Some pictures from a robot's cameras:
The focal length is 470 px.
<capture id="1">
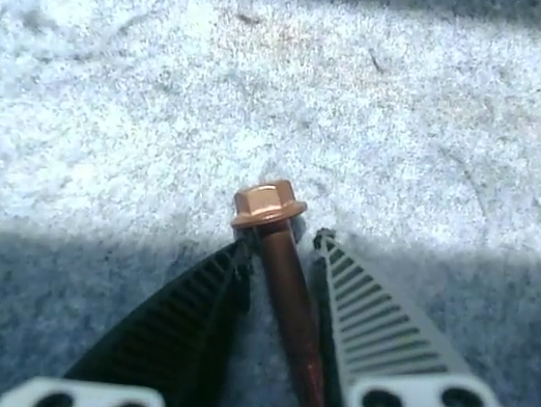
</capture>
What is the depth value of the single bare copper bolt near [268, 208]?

The depth is 4.6 in.

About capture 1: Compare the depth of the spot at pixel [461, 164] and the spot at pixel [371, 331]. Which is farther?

Farther: the spot at pixel [461, 164]

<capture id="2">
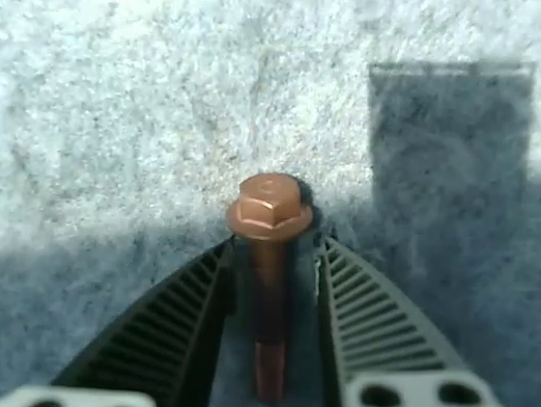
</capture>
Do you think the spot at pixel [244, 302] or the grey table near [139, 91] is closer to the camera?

It's the grey table near [139, 91].

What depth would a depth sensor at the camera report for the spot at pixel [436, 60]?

About 4.0 in from the camera.

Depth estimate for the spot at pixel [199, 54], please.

The depth is 4.1 in.

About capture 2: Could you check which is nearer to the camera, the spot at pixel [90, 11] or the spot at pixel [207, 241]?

That would be the spot at pixel [90, 11].

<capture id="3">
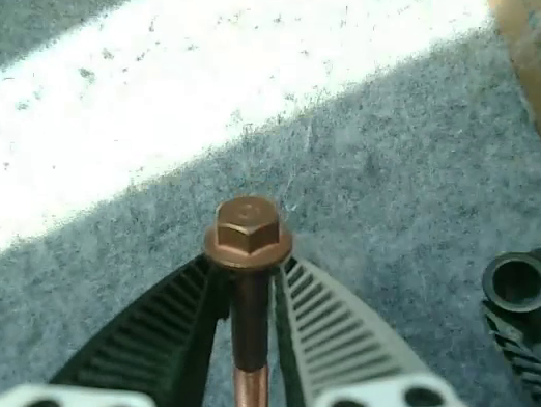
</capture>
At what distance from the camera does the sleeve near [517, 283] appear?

Looks like 5.4 in.

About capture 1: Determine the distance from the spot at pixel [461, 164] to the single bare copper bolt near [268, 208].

I get 2.8 in.

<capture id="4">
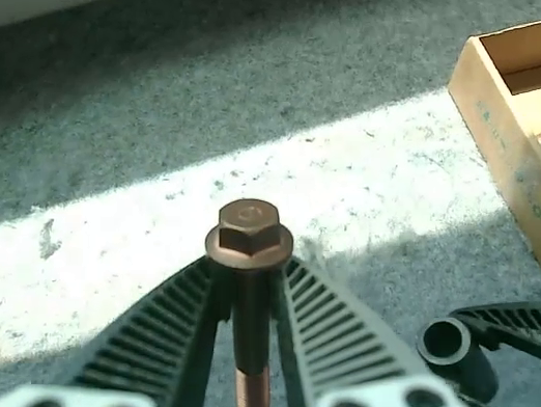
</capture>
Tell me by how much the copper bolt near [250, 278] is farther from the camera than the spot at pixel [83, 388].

Approximately 1.4 in.

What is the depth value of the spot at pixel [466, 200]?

11.9 in from the camera.

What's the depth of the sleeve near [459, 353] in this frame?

Somewhere near 6.0 in.

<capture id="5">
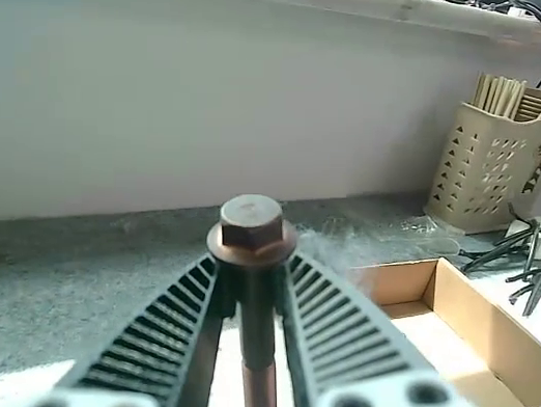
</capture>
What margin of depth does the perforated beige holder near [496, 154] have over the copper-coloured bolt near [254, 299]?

The perforated beige holder near [496, 154] is farther by 17.0 in.

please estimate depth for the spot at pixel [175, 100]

Approximately 18.4 in.

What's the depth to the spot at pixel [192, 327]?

About 3.8 in from the camera.

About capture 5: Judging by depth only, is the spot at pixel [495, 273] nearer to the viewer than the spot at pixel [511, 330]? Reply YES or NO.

NO

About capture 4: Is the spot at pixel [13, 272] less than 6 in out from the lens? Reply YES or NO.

NO

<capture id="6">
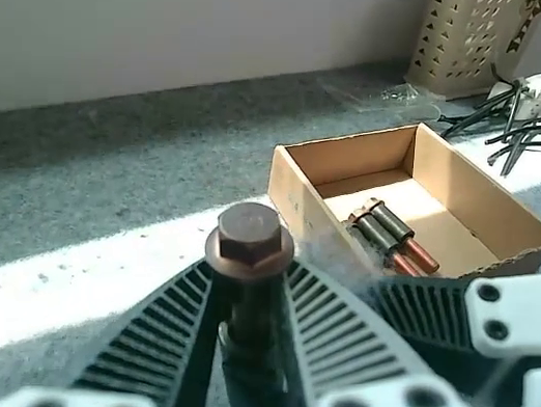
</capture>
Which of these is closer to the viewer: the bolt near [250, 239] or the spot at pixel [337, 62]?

The closer one is the bolt near [250, 239].

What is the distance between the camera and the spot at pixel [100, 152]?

Maybe 16.1 in.

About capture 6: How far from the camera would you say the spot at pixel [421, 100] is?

About 21.0 in from the camera.

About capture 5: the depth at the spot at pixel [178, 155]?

It's 19.7 in away.

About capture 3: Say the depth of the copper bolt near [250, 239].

The camera is 4.2 in from the copper bolt near [250, 239].

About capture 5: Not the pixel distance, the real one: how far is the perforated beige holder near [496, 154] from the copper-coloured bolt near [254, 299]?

The distance is about 20.2 in.

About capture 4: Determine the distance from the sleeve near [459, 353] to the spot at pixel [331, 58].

Around 10.4 in, point to point.

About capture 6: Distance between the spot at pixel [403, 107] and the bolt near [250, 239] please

~18.2 in

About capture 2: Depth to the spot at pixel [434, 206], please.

Maybe 4.6 in.

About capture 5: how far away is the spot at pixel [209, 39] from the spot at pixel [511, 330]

Close to 14.4 in.

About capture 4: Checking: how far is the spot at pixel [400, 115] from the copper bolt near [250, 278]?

About 10.0 in apart.

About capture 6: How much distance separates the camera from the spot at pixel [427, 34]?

Approximately 21.7 in.

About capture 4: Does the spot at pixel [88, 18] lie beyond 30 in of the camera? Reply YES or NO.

NO

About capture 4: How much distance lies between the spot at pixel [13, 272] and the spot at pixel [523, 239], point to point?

The distance is about 12.6 in.

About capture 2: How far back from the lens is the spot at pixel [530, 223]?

Somewhere near 4.7 in.

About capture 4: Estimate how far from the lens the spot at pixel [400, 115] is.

Its depth is about 13.1 in.

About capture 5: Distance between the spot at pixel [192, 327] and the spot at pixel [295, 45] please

Close to 17.4 in.

